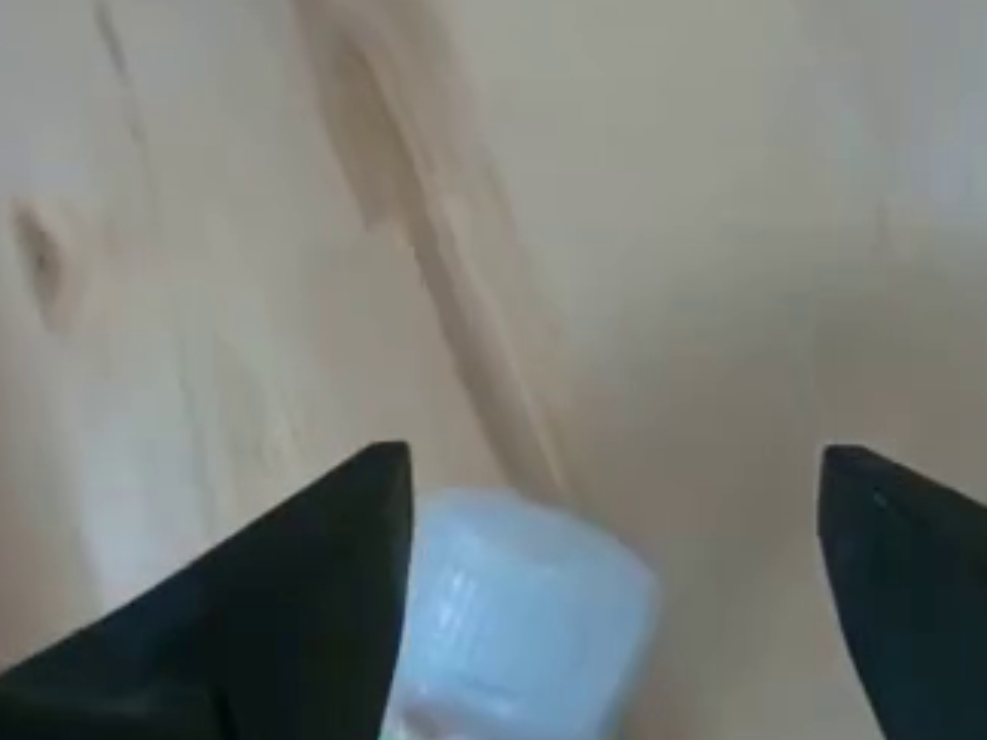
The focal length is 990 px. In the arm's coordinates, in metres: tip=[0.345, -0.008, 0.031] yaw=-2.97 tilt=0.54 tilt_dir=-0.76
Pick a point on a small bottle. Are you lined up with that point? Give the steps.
Small bottle: pixel (531, 595)
Spot straight below the gripper: (676, 466)
Gap right in the picture ≈ -0.020 m
Gap up in the picture ≈ -0.018 m
Picture right, in the arm's axes = (cos(yaw), sin(yaw)) = (cos(-2.97), sin(-2.97)) = (-0.985, -0.171)
Picture up, in the arm's axes = (-sin(yaw), cos(yaw)) = (0.171, -0.985)
Move = gap right × picture right + gap up × picture up = -0.020 × (-0.985, -0.171) + (-0.018) × (0.171, -0.985) = (0.017, 0.021) m
Goal = tip + move = (0.345, -0.008) + (0.017, 0.021) = (0.362, 0.013) m
Distance to move = √(0.017² + 0.021²) = 0.027 m
Lined up (within 0.02 m)? 0.027 ≥ 0.02, so no
